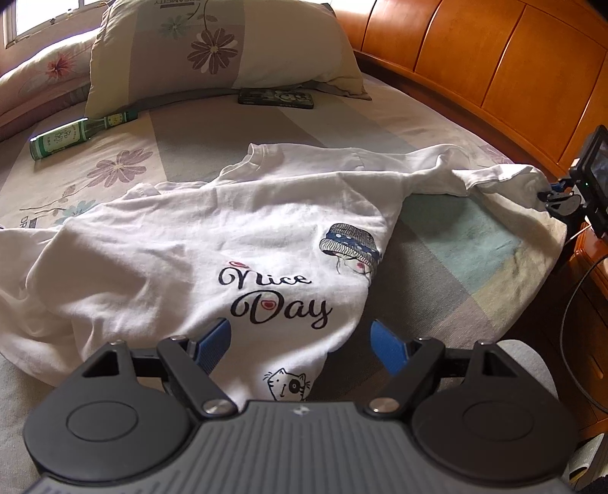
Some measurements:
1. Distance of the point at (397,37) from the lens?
The depth is 0.694 m.
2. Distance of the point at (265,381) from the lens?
The depth is 0.147 m.
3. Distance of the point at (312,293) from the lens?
The depth is 0.192 m.
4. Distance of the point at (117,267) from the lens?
The depth is 0.149 m.
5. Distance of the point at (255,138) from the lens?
The depth is 0.426 m.
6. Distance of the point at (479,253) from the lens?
The depth is 0.317 m.
